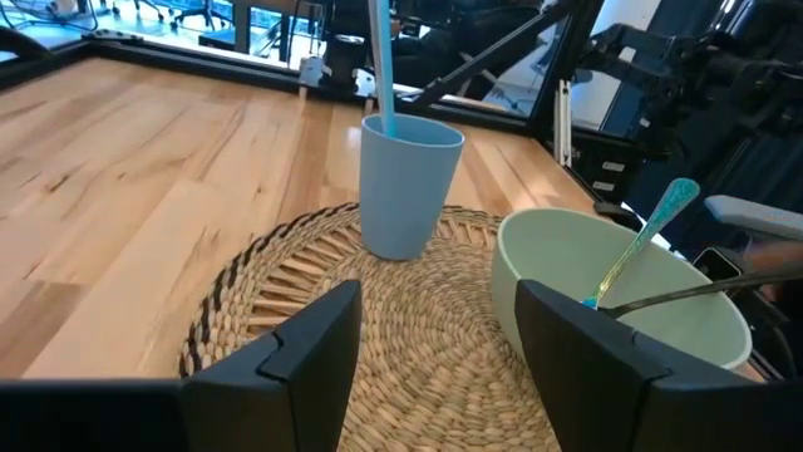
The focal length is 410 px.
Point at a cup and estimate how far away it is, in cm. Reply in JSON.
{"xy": [408, 162], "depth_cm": 28.2}
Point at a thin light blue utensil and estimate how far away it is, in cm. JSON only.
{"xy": [681, 192], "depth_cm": 31.6}
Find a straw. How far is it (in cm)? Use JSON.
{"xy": [383, 70], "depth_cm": 25.6}
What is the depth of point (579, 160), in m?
0.771
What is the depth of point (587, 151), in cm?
76.5
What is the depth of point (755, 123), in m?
0.613
